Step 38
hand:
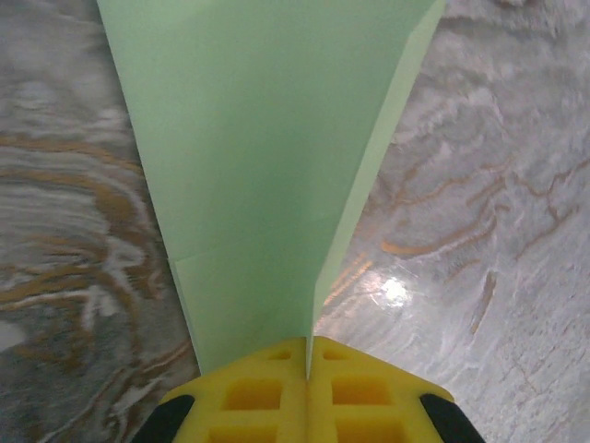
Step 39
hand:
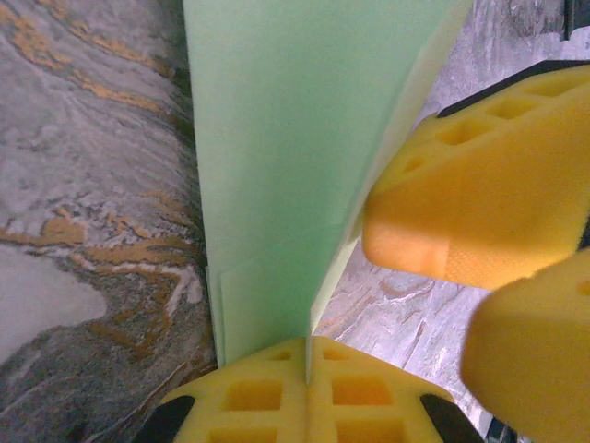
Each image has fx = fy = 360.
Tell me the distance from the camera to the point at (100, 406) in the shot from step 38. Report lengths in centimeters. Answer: 8.0
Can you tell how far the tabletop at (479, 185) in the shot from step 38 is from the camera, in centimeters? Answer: 13.0
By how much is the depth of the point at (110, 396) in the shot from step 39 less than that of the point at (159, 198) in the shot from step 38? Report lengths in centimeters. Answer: 2.5
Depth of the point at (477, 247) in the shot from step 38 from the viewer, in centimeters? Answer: 12.9
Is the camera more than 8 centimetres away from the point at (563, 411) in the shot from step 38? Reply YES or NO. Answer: YES.
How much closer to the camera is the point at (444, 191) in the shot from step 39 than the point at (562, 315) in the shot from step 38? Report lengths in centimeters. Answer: 8.2
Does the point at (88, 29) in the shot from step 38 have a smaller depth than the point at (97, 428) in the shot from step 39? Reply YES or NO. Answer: NO.
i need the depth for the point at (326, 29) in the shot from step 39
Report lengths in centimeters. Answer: 7.7
